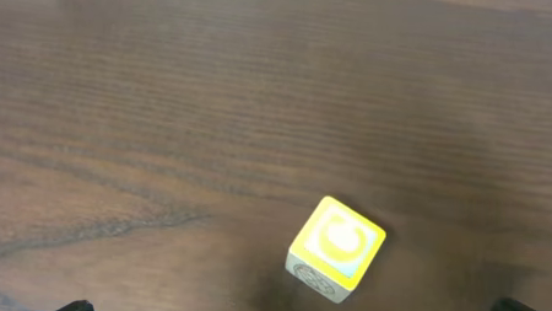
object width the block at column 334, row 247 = 29 millimeters
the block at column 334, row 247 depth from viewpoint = 159 millimeters
